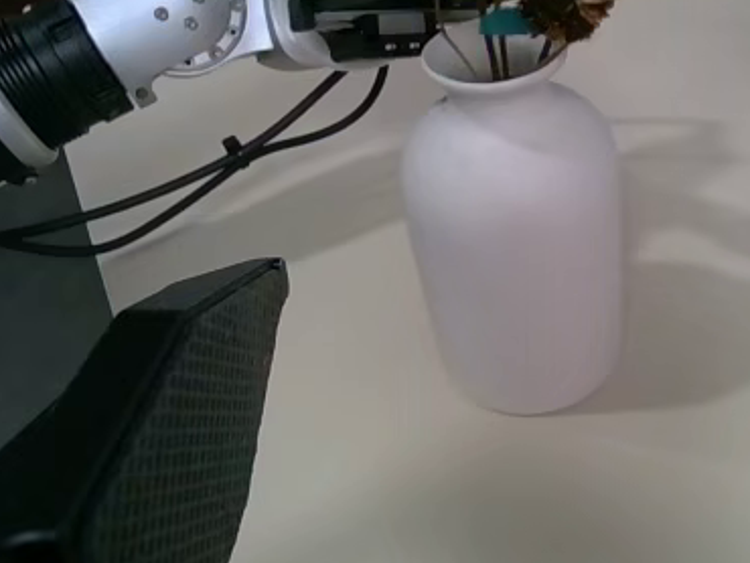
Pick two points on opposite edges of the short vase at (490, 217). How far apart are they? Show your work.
True span ~ 7.5 cm
Edges: (406, 221), (623, 212)
Span in pixels = sqrt((623 - 406)**2 + (221 - 212)**2) = 217 px
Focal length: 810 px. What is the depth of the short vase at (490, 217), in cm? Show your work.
Depth = focal length * true span / span in pixels = 810 * 7.5 / 217 = 28.0 cm
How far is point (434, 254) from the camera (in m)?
0.277
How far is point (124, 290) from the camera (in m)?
0.390
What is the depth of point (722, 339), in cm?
33.4
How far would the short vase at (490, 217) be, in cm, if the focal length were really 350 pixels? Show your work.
Depth = focal length * true span / span in pixels = 350 * 7.5 / 217 = 12.1 cm
